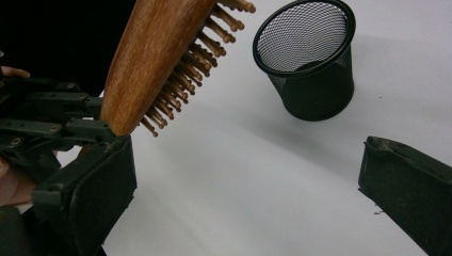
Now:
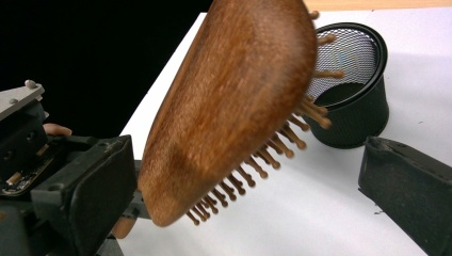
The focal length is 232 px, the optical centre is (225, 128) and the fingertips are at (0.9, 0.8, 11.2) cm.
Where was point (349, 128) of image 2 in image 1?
[316, 99]
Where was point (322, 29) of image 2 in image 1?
[300, 1]
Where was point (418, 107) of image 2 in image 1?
[379, 84]
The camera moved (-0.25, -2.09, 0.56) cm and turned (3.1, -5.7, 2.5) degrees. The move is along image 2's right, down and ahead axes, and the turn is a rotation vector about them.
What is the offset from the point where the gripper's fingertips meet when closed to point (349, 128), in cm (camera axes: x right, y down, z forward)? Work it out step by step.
In image 1: (316, 99)
Lens distortion: small
Without the rotation = (316, 99) rotated by (-3.1, 5.7, -2.5) degrees = (342, 106)
Parallax in y = 106 − 128 = -22 px
Pixels from centre = 106 − 128 = -22 px
Depth = (focal length × move down − pixels from centre × move ahead) / parallax = (232 × (-2.09) − (-22) × 0.56) / (-22) = (-484.88 − (-12.32)) / (-22) = -472.56 / (-22) = 21.5 cm
Right of the camera = (x − centre x) × depth / focal length = (349 − 225) × 21.5 / 232 = 11.5 cm
Down from the camera = (y − centre y) × depth / focal length = (128 − 128) × 21.5 / 232 = 0.0 cm
From the fingertips = (right, down, depth) − fingertips = (11.5, 0.0, 21.5) − (0.9, 0.8, 11.2) = (10.6, -0.8, 10.3) cm
Would closing now pinch that exact spot? no
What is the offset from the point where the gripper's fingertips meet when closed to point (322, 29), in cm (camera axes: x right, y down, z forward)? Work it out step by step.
In image 1: (300, 1)
Lens distortion: small
Without the rotation = (300, 1) rotated by (-3.1, 5.7, -2.5) degrees = (318, 9)
Parallax in y = 9 − 29 = -20 px
Pixels from centre = 9 − 128 = -119 px
Depth = (focal length × move down − pixels from centre × move ahead) / parallax = (232 × (-2.09) − (-119) × 0.56) / (-20) = (-484.88 − (-66.64)) / (-20) = -418.24 / (-20) = 20.9 cm
Right of the camera = (x − centre x) × depth / focal length = (322 − 225) × 20.9 / 232 = 8.7 cm
Down from the camera = (y − centre y) × depth / focal length = (29 − 128) × 20.9 / 232 = -8.9 cm
From the fingertips = (right, down, depth) − fingertips = (8.7, -8.9, 20.9) − (0.9, 0.8, 11.2) = (7.8, -9.7, 9.7) cm
Would closing now pinch that exact spot? no
